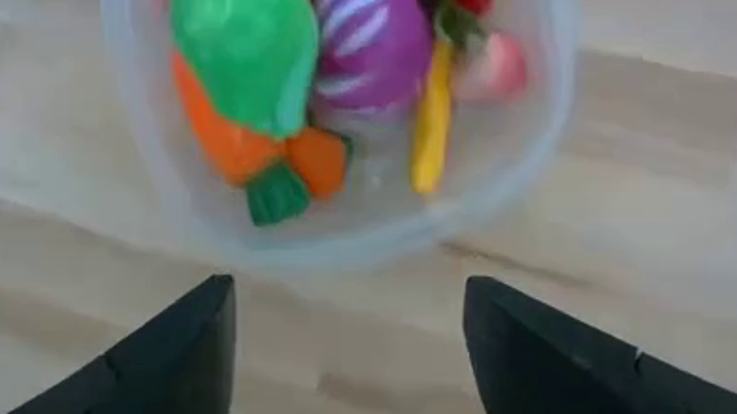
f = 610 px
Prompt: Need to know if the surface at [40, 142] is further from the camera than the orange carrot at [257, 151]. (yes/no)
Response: yes

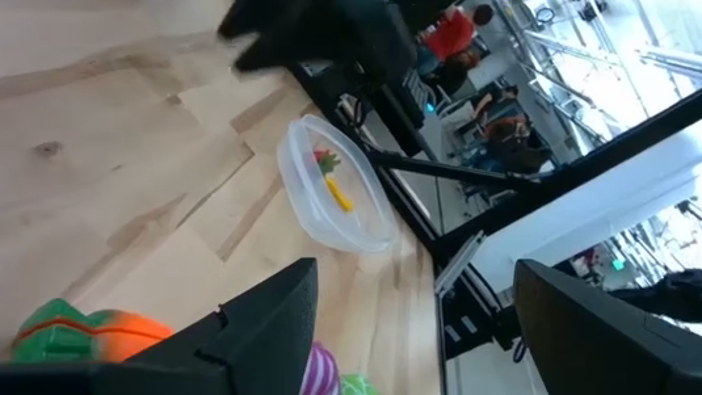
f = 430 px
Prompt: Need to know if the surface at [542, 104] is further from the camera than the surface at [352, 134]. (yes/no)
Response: yes

